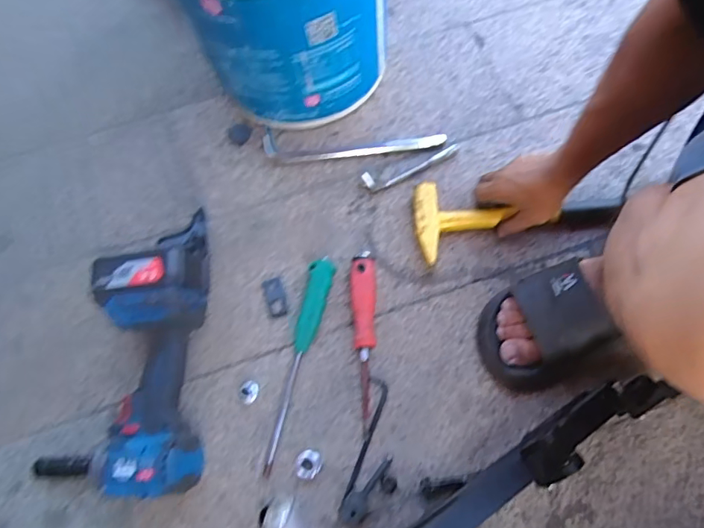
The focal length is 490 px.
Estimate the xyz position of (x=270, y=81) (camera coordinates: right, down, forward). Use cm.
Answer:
(-9.9, -22.4, 61.3)

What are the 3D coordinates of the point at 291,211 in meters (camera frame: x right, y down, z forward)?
(-0.079, -0.070, 0.659)

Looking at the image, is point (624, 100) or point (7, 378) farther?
point (7, 378)

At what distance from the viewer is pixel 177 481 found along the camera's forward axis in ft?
1.62

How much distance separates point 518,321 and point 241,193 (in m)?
0.40

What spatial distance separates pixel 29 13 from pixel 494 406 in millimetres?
938

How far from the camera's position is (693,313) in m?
0.20

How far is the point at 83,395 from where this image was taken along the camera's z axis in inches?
23.55

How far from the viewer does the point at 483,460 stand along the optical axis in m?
0.52

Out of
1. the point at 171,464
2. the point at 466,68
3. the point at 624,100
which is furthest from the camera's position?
the point at 466,68

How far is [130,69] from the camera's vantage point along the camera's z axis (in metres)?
0.77

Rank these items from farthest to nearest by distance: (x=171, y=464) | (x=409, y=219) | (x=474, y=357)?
(x=409, y=219), (x=474, y=357), (x=171, y=464)

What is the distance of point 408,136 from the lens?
0.69 m

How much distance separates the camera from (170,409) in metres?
0.53

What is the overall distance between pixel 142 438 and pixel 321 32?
1.546ft

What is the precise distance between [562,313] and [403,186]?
26.0 cm

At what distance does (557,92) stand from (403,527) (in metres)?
0.60

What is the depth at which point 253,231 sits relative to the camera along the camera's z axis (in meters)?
0.65

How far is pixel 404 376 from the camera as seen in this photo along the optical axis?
0.56 metres

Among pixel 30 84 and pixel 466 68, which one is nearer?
pixel 466 68

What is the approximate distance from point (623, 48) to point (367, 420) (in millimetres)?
444

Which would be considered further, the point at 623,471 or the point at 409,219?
the point at 409,219

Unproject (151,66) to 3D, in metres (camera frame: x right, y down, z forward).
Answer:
(-0.301, -0.300, 0.771)
